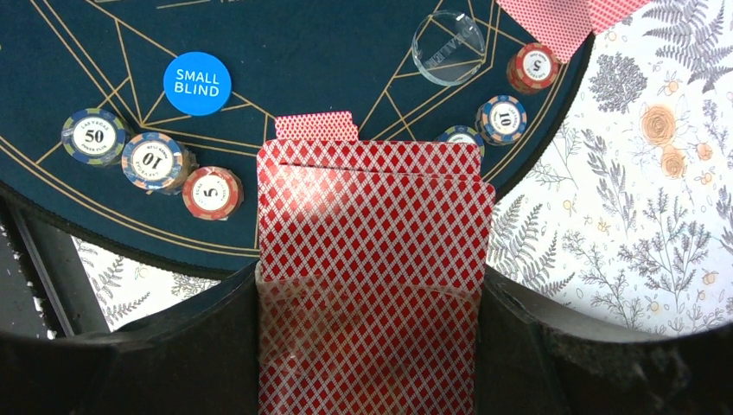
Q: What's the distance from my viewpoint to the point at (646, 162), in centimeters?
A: 36 centimeters
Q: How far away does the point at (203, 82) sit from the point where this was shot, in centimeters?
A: 29 centimeters
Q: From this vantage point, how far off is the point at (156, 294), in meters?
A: 0.29 meters
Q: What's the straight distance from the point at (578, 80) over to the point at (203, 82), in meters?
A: 0.33 meters
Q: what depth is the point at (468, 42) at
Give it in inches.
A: 13 inches
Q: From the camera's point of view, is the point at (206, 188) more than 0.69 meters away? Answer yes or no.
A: no
